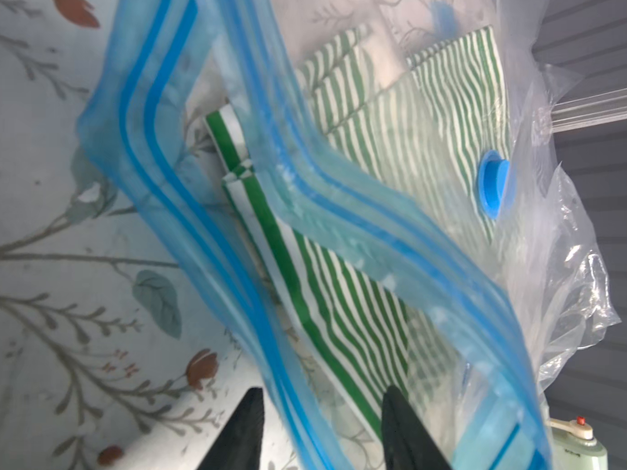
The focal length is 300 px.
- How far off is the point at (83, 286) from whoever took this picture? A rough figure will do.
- Estimated at 8 centimeters.
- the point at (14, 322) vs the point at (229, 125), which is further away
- The point at (229, 125) is the farther one.
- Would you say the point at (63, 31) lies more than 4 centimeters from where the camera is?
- Yes.
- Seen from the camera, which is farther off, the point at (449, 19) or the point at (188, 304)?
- Probably the point at (449, 19).
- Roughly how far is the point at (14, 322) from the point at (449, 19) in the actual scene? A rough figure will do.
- Somewhere around 31 centimeters.
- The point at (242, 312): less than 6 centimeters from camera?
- No.
